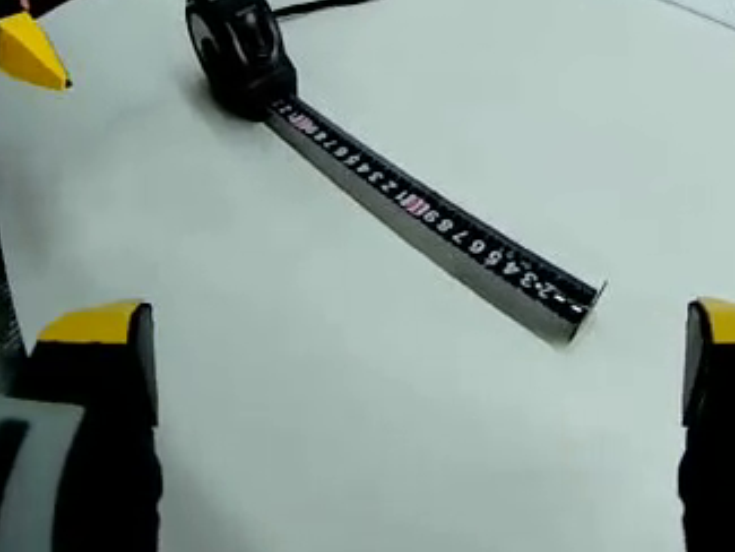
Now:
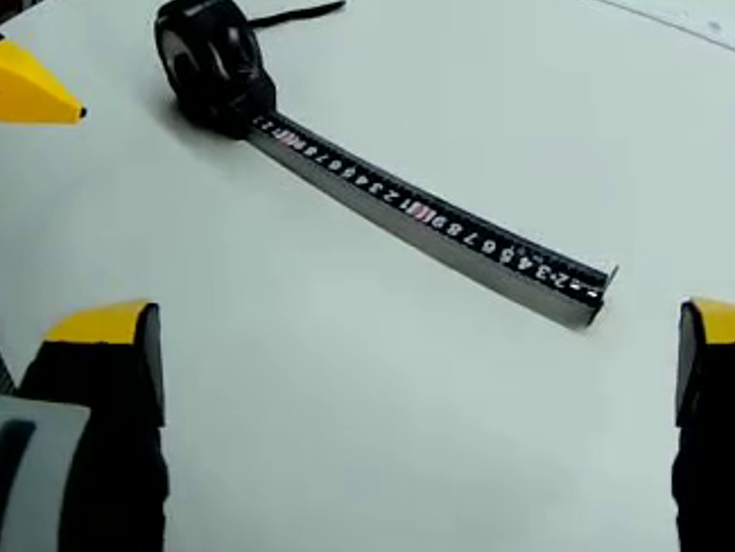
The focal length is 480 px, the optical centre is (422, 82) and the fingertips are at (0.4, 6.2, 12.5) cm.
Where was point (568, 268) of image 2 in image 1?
[556, 277]
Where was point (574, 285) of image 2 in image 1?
[559, 297]
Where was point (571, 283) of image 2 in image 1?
[555, 295]
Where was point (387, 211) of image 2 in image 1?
[383, 202]
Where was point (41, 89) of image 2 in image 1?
[35, 56]
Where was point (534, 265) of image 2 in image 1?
[521, 271]
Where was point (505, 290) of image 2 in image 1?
[488, 294]
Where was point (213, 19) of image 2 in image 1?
[234, 4]
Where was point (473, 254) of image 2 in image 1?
[460, 253]
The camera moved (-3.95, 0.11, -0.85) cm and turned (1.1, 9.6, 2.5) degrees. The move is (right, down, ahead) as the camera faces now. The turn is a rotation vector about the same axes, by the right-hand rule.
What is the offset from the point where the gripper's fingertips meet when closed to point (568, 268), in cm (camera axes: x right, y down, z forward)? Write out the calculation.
Match in image 1: (556, 277)
Lens distortion: large, but it mostly cancels out here
With the camera's turn undone = (556, 277) rotated by (-1.1, -9.6, -2.5) degrees = (481, 277)
Disparity in x = 481 − 568 = -87 px
Pixels from centre = 481 − 422 = 59 px
Depth = (focal length × move right − pixels from centre × move ahead) / disparity = (480 × (-3.95) − 59 × (-0.85)) / (-87) = (-1896 − (-50.15)) / (-87) = -1845.85 / (-87) = 21.2 cm
Right of the camera ≈ 7.1 cm
Down from the camera ≈ 9.0 cm
Offset = (right, down, depth) − fingertips = (7.1, 9.0, 21.2) − (0.4, 6.2, 12.5) = (6.7, 2.8, 8.7) cm
Would closing now pinch that exact spot? no
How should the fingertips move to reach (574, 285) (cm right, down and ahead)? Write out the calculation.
Match in image 1: (559, 297)
Lens distortion: large, but it mostly cancels out here
With the camera's turn undone = (559, 297) rotated by (-1.1, -9.6, -2.5) degrees = (485, 296)
Disparity in x = 485 − 574 = -89 px
Pixels from centre = 485 − 422 = 63 px
Depth = (focal length × move right − pixels from centre × move ahead) / disparity = (480 × (-3.95) − 63 × (-0.85)) / (-89) = (-1896 − (-53.55)) / (-89) = -1842.45 / (-89) = 20.7 cm
Right of the camera ≈ 7.3 cm
Down from the camera ≈ 9.7 cm
Offset = (right, down, depth) − fingertips = (7.3, 9.7, 20.7) − (0.4, 6.2, 12.5) = (6.9, 3.5, 8.2) cm
Would closing now pinch that exact spot? no
